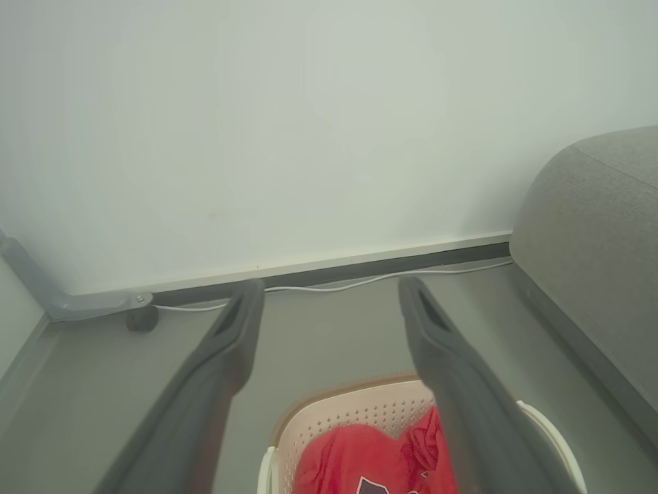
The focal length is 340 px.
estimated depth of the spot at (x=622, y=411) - 49.3 cm
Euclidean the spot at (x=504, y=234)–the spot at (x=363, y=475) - 65.3 cm
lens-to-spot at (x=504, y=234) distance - 81.4 cm
